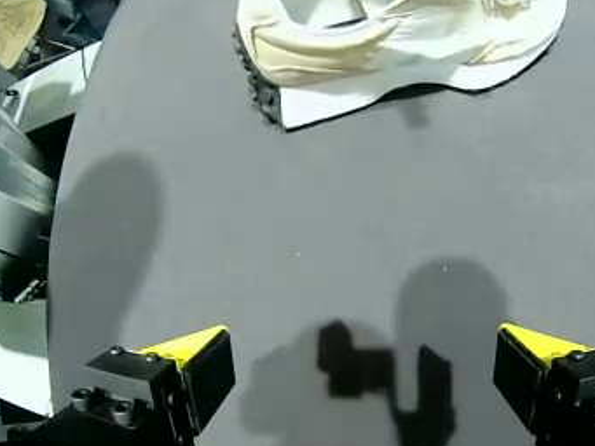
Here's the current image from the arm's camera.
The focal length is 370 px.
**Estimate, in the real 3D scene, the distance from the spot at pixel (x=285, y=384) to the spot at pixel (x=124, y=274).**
roughly 15.7 cm

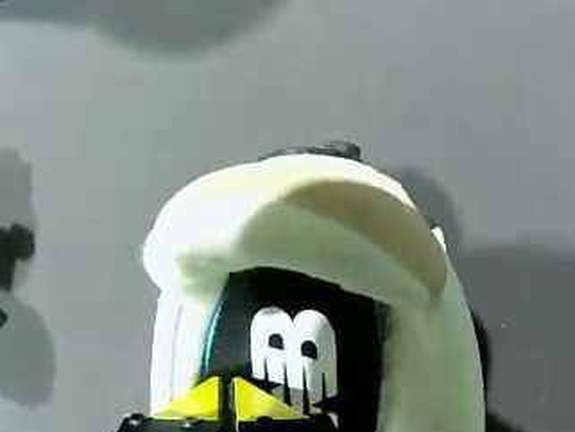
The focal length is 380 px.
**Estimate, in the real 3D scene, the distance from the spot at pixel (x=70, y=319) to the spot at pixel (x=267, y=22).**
roughly 21.3 cm

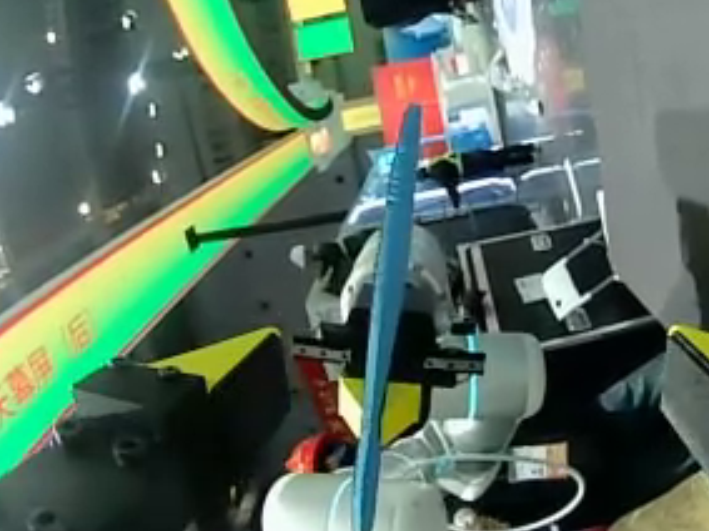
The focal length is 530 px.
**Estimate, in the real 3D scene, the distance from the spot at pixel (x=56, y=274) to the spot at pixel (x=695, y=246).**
roughly 627.6 cm

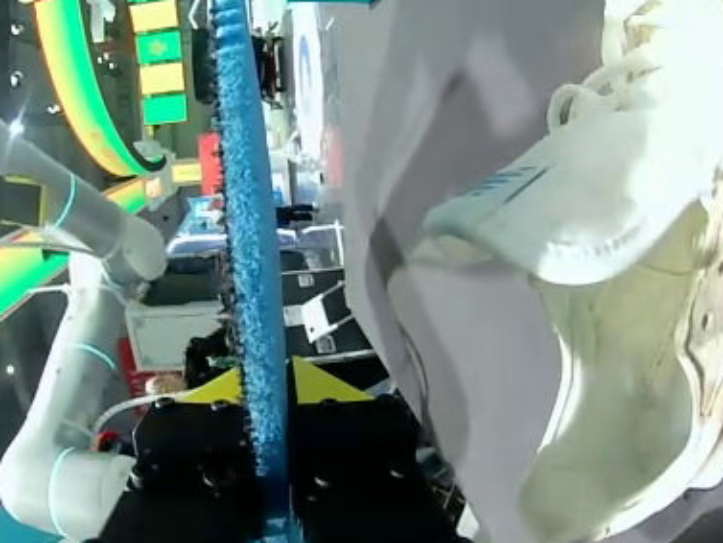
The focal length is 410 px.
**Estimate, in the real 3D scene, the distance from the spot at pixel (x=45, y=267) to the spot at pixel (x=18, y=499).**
roughly 745.1 cm

